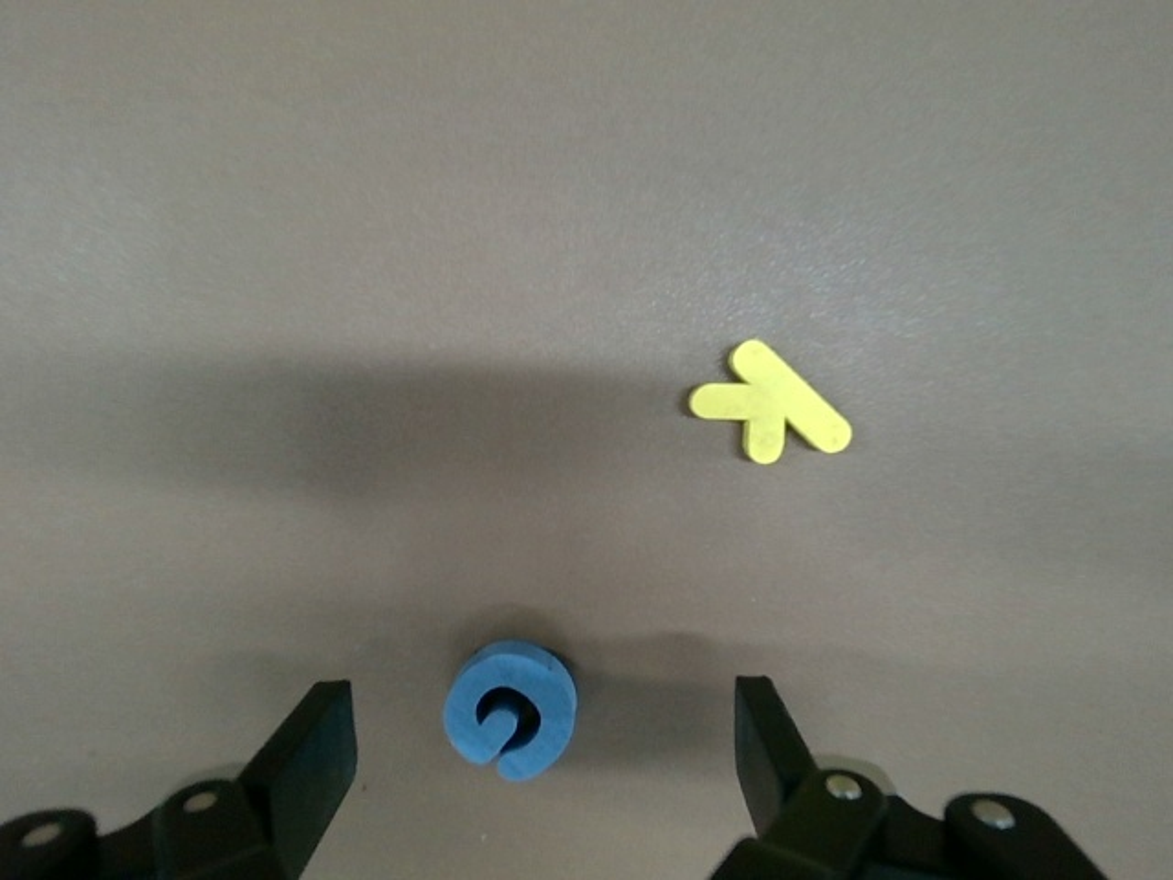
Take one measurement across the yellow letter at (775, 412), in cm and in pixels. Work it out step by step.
Physical size ≈ 2.1 cm
Endpoints: (743, 446), (806, 380)
Size in the image = √((806 - 743)² + (446 - 380)²) = 91 px
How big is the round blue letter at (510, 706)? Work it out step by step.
Physical size ≈ 3.2 cm
Endpoints: (453, 681), (573, 735)
Size in the image = √((573 - 453)² + (735 - 681)²) = 132 px
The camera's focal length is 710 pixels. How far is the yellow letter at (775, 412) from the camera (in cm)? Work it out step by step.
Depth = focal length · physical size / size in the image = 710 · 2.1 / 91 = 16.4 cm
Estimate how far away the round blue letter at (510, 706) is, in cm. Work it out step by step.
Depth = focal length · physical size / size in the image = 710 · 3.2 / 132 = 17.2 cm
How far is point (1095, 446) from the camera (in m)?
0.17
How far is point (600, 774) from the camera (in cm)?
17.9
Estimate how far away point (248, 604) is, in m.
0.18
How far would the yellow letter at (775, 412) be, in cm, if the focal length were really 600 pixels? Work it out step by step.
Depth = focal length · physical size / size in the image = 600 · 2.1 / 91 = 13.8 cm
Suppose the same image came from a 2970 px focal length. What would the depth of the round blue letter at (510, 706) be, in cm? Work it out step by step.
Depth = focal length · physical size / size in the image = 2970 · 3.2 / 132 = 72.0 cm
